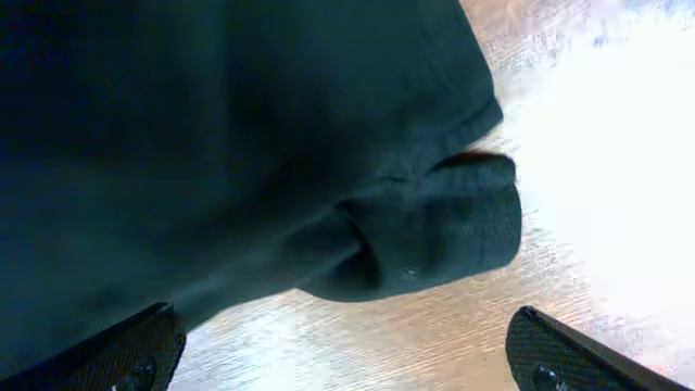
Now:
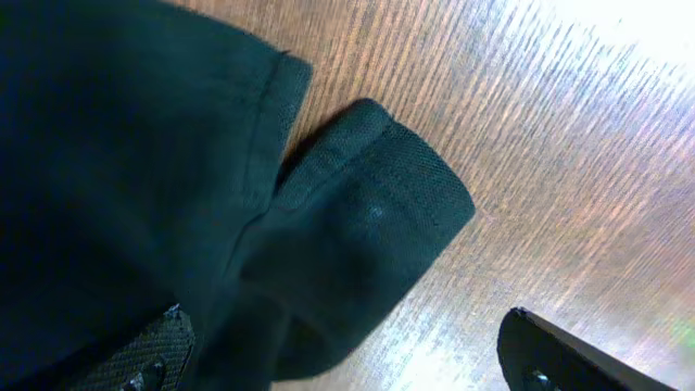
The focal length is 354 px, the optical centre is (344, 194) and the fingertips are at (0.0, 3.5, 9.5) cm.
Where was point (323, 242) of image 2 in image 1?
[417, 222]
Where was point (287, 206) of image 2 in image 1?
[422, 186]
